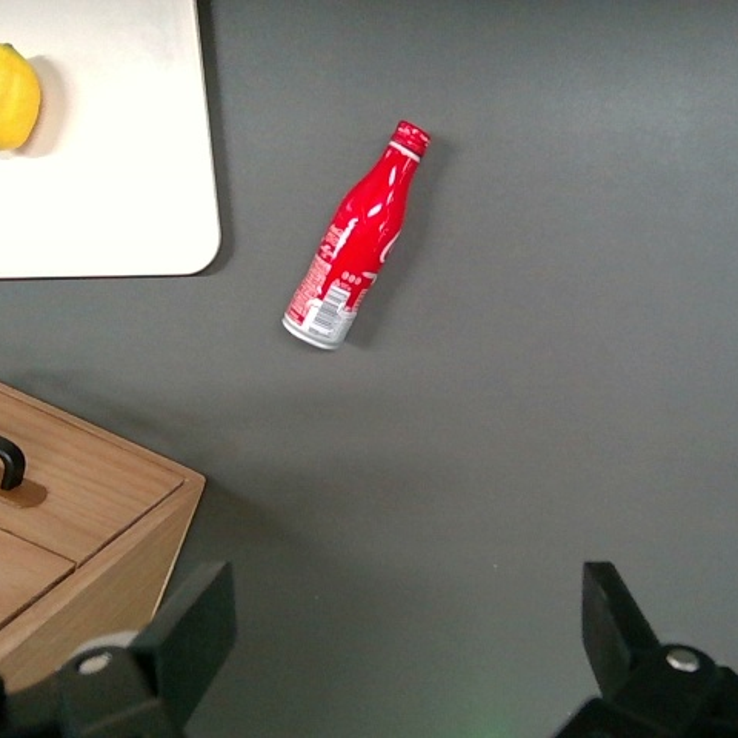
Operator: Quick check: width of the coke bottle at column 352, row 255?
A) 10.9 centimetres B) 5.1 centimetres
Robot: B)
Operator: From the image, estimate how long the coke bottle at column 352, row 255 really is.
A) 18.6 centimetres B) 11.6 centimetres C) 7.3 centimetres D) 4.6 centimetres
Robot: A)
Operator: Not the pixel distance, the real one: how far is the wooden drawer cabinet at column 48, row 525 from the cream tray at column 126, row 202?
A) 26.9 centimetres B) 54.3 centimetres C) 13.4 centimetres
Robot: A)
